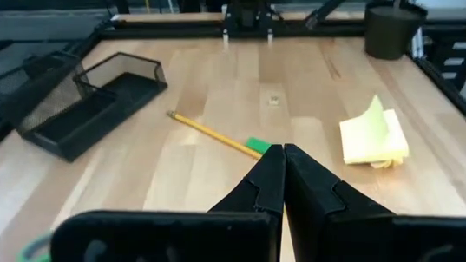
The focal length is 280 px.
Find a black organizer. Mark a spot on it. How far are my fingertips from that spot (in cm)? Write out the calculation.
Where the fingertips would meet: pixel (282, 157), depth ~ 11.0 cm
Black organizer: pixel (64, 102), depth ~ 42.2 cm
Ahead = object depth - fingertip depth = 42.2 - 11.0 = 31.2 cm
Right of the fingertips ~ -30.2 cm
Down from the fingertips ~ -2.8 cm
Distance = sqrt(ahead**2 + right**2 + down**2) = sqrt(31.2**2 + (-30.2)**2 + (-2.8)**2) = 43.5 cm
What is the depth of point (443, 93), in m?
0.508
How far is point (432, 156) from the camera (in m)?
0.383
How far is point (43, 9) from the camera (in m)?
3.128
